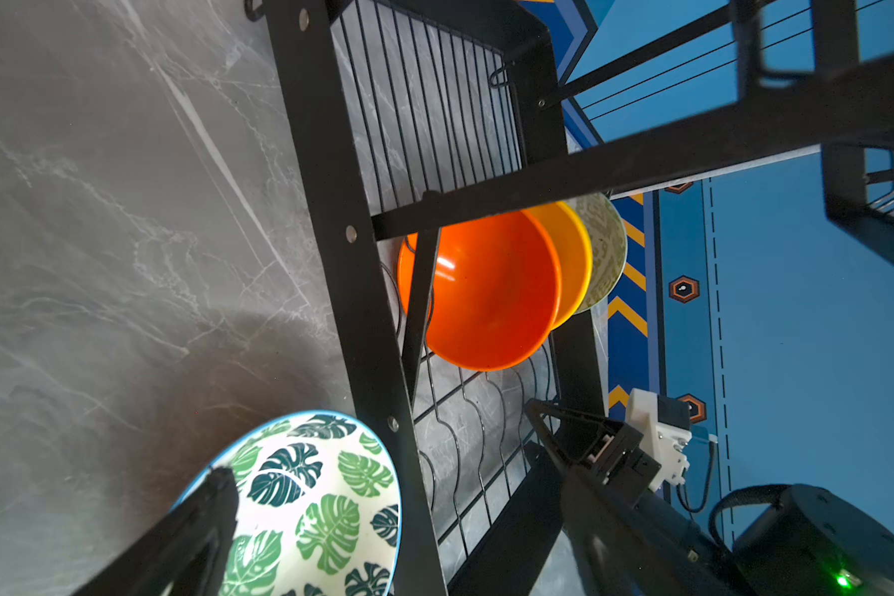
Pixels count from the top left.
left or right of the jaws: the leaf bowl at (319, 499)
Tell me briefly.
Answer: The leaf bowl at (319, 499) lies to the gripper's left.
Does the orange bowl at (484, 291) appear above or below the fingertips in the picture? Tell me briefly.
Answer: In the picture, the orange bowl at (484, 291) is above the fingertips.
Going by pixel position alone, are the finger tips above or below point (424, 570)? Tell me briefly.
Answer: The finger tips appear above point (424, 570) in the picture.
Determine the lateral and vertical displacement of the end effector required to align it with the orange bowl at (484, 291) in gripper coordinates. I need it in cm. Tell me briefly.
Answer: You'd move 5.9 cm right and 2.2 cm down.
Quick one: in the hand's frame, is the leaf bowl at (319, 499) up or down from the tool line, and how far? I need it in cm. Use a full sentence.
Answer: The TCP, moving up or down in the tool frame to center on the leaf bowl at (319, 499), needs to go 10.0 cm down.
